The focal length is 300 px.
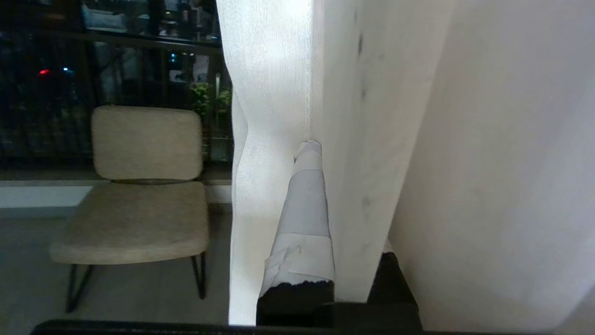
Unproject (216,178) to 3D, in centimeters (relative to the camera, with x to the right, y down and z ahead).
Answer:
(-50.6, 5.3, 185.3)

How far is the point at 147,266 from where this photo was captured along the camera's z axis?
1.548 m

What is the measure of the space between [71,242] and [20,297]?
0.480 m

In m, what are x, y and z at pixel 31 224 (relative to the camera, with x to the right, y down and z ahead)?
(-1.487, 0.301, 1.657)

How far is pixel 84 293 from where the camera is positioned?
1391mm

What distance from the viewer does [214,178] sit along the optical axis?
1.848 meters

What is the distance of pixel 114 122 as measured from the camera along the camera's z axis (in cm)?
142.9

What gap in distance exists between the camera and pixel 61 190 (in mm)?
1688

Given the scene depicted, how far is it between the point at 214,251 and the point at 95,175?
79.9 cm

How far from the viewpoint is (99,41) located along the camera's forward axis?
1.454m

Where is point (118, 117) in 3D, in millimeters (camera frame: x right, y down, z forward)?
(-863, -249, 1429)

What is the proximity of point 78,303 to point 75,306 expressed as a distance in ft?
0.061

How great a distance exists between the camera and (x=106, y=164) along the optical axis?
148.7 cm

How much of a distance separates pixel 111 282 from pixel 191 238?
557 mm

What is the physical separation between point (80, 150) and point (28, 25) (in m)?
0.648

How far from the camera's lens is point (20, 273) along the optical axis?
141.6cm

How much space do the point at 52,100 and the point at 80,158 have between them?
1.142 ft

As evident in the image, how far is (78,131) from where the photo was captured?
164.9 cm
